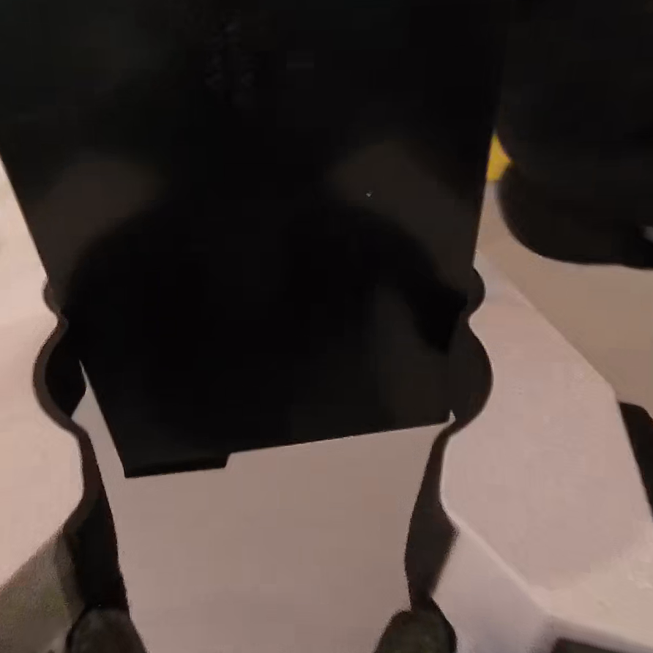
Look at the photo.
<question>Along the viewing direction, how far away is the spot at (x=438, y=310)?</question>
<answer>approximately 109 mm</answer>
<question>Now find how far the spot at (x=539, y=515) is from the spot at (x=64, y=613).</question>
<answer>approximately 58 mm</answer>
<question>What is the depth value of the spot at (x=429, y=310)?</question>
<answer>approximately 109 mm</answer>
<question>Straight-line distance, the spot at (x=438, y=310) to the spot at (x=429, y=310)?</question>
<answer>approximately 2 mm</answer>
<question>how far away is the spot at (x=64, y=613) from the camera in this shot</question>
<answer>approximately 68 mm</answer>
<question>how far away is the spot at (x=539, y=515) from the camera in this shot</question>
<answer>approximately 74 mm</answer>
